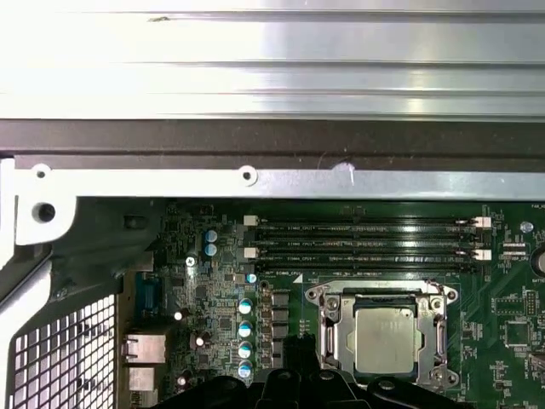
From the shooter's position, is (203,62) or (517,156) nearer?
(517,156)

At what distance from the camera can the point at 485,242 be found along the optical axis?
0.220 meters

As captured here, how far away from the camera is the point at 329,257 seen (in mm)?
227

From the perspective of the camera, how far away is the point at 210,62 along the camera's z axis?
0.827ft

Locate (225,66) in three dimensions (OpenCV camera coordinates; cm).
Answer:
(-3.4, -10.7, 25.2)

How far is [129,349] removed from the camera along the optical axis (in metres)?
0.197

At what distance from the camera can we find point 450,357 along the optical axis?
22.6 centimetres

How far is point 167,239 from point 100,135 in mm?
156

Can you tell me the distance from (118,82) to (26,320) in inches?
8.12

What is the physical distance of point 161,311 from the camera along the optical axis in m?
0.226

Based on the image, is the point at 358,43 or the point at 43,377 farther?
the point at 358,43

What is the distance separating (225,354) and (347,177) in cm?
18.6

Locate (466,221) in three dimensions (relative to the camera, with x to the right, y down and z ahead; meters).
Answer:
(0.128, 0.008, 0.220)

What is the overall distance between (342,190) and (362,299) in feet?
0.533

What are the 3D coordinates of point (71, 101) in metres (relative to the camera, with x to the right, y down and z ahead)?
(-0.048, -0.026, 0.081)

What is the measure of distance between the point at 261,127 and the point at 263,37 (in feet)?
0.663

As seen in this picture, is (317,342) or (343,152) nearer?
(343,152)

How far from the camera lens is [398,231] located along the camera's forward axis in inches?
8.92

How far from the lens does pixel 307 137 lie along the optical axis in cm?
8.0

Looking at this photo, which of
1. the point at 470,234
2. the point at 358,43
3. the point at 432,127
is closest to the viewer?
the point at 432,127

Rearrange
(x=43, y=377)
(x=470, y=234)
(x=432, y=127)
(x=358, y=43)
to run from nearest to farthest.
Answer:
(x=432, y=127) < (x=43, y=377) < (x=470, y=234) < (x=358, y=43)

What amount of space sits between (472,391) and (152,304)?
0.222 meters

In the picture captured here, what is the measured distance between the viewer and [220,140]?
3.15 inches
